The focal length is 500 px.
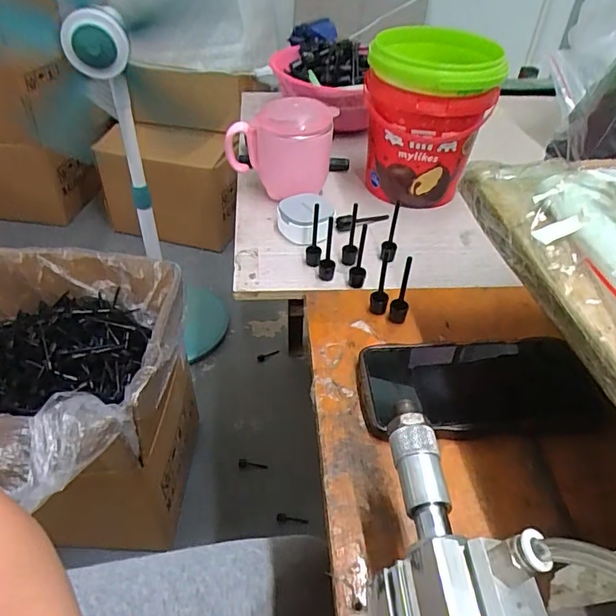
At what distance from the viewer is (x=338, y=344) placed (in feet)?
1.318

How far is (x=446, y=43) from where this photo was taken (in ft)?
1.799

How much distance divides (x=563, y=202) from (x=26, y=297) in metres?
0.981

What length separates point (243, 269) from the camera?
0.470 m

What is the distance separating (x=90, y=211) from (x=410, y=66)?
153.5 cm

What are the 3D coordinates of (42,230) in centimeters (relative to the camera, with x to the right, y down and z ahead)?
(-94.9, -27.6, 179.5)

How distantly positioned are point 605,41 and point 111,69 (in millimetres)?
763

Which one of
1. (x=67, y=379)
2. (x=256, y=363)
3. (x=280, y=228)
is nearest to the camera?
(x=280, y=228)

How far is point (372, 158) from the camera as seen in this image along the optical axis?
21.85 inches

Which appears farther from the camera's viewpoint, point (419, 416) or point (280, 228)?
point (280, 228)

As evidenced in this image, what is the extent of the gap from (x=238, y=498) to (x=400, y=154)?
847mm

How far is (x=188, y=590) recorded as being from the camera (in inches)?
16.37

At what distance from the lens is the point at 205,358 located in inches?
52.66

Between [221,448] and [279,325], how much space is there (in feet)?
1.375

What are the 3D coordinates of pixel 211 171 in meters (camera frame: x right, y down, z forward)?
(-0.281, -0.400, 1.469)

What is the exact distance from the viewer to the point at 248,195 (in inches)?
22.54

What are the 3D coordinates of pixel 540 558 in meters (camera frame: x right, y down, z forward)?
(0.084, 0.091, 0.182)

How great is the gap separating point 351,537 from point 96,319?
0.742 m

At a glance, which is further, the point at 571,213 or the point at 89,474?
the point at 89,474

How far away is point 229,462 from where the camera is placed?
112.7 cm

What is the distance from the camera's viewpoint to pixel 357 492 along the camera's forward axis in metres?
0.311

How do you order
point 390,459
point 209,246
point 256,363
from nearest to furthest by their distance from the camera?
point 390,459 < point 256,363 < point 209,246

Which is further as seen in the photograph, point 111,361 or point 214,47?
point 214,47
